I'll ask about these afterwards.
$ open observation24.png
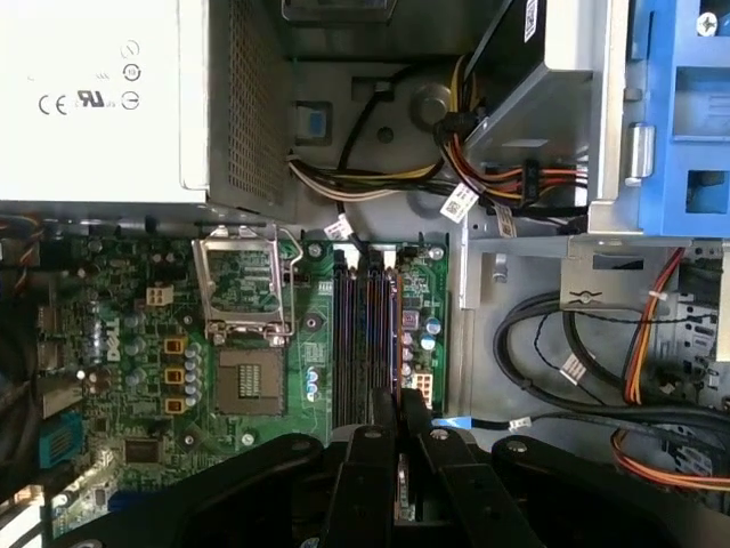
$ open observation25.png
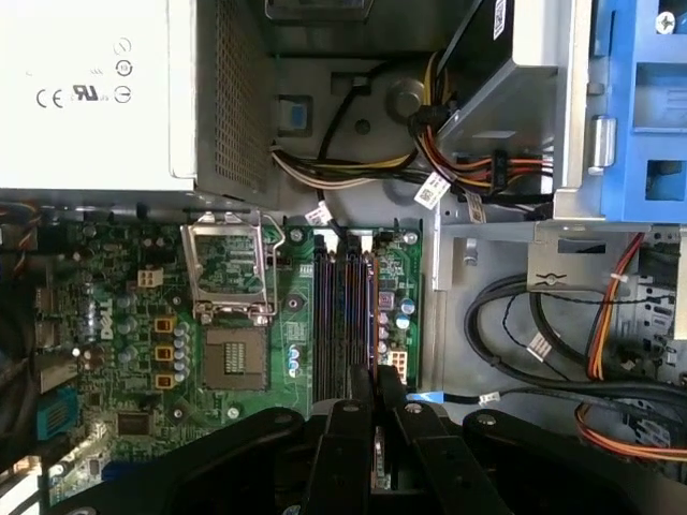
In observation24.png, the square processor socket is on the left.
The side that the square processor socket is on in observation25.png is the left.
